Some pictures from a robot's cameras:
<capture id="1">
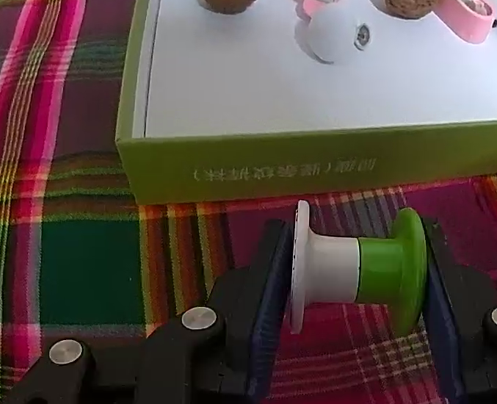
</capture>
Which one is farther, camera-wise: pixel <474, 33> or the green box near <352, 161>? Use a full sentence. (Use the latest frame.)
Looking at pixel <474, 33> and the green box near <352, 161>, the one further back is pixel <474, 33>.

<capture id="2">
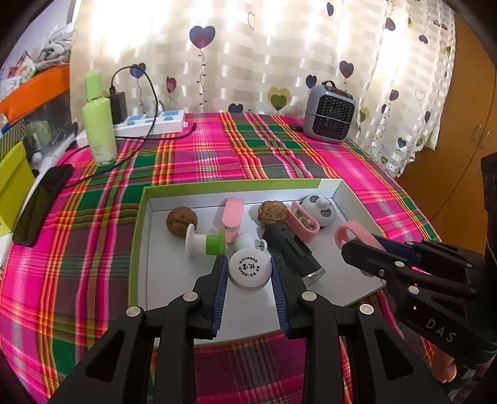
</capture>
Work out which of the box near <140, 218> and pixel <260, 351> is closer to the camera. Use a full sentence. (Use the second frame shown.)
Comparing how far the box near <140, 218> and pixel <260, 351> are from the camera, the nearer is pixel <260, 351>.

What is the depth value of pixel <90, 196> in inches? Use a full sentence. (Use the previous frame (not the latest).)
From the lens, pixel <90, 196> is about 6.2 in away.

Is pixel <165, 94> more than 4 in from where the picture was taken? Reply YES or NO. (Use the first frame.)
YES.

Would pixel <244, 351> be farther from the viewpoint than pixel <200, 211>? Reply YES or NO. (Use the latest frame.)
NO.

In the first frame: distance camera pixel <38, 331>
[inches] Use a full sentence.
The depth at pixel <38, 331> is 5.3 in.

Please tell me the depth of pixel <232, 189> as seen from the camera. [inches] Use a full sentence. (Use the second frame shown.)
Relative to the camera, pixel <232, 189> sits at a depth of 7.8 in.

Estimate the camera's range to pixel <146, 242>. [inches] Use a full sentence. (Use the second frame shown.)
As far as I can tell, pixel <146, 242> is 6.3 in from the camera.

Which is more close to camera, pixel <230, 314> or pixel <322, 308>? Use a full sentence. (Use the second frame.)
Of pixel <230, 314> and pixel <322, 308>, the lower depth value goes to pixel <322, 308>.

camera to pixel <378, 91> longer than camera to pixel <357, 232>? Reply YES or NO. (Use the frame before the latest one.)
YES.

